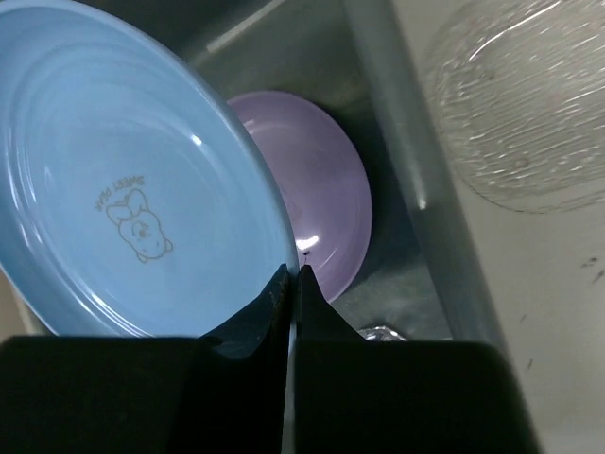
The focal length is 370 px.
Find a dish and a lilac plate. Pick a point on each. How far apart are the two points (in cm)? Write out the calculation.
Dish: pixel (146, 227), depth ≈ 18.6 cm
Lilac plate: pixel (314, 161), depth ≈ 30.7 cm
Difference in the image plane ≈ 10.1 cm
Depth difference = 30.7 − 18.6 = 12.1 cm
Straight-line distance = √(difference in the image plane² + depth difference²) = √(10.1² + 12.1²) = 15.8 cm
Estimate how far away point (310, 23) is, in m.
0.301
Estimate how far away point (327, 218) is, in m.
0.309
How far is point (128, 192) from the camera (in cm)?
18.1
